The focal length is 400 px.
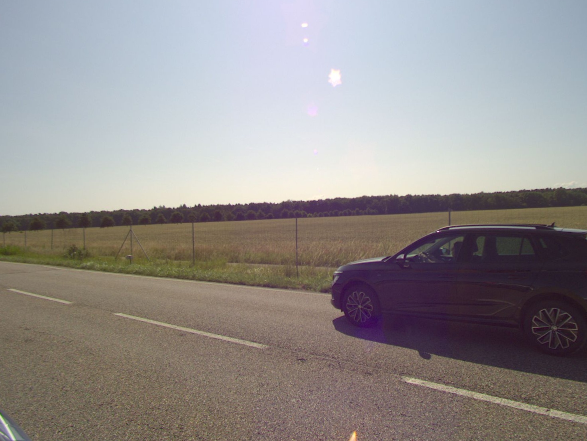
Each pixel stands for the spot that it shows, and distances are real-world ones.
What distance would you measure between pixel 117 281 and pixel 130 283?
4.42 ft

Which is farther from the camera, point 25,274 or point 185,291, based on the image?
point 25,274

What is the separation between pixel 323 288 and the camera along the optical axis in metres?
10.9

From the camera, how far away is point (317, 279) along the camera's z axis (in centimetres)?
1223

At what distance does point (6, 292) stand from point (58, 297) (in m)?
2.75

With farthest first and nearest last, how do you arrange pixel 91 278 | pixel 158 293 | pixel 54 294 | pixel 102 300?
1. pixel 91 278
2. pixel 54 294
3. pixel 158 293
4. pixel 102 300

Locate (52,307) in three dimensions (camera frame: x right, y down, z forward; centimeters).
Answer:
(-584, 204, 1005)

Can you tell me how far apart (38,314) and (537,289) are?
387 inches

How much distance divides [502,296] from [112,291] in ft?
37.8

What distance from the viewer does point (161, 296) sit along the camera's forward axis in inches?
442

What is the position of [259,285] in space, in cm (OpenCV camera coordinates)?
(-96, 178, 1132)

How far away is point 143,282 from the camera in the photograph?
14.9 metres

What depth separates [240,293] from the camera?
1111 centimetres

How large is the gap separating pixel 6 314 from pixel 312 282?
24.6 ft

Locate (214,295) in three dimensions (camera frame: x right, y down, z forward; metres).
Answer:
(-2.19, 2.00, 11.18)

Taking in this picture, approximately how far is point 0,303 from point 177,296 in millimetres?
4566

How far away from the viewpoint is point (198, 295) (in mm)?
11158

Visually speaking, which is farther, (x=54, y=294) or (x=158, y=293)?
(x=54, y=294)

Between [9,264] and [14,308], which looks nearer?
[14,308]

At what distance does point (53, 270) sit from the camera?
67.2 ft

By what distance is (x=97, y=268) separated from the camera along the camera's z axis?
21.5m

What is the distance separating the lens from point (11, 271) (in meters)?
22.8

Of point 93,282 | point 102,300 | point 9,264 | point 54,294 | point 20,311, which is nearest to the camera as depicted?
point 20,311
